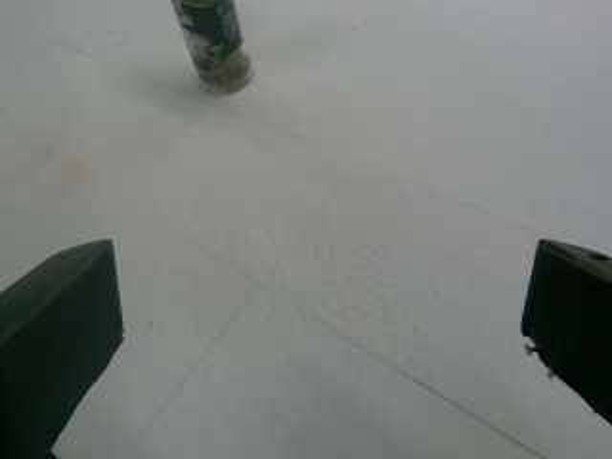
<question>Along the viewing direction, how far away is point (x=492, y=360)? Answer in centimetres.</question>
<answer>17.1 centimetres</answer>
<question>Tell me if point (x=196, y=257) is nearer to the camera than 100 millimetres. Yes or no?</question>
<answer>no</answer>
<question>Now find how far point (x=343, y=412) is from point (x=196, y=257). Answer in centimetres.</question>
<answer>10.4 centimetres</answer>
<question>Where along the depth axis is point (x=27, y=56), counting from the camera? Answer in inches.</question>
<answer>13.6 inches</answer>
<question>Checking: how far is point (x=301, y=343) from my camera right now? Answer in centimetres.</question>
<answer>18.2 centimetres</answer>
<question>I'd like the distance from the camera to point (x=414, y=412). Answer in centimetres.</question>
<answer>16.3 centimetres</answer>
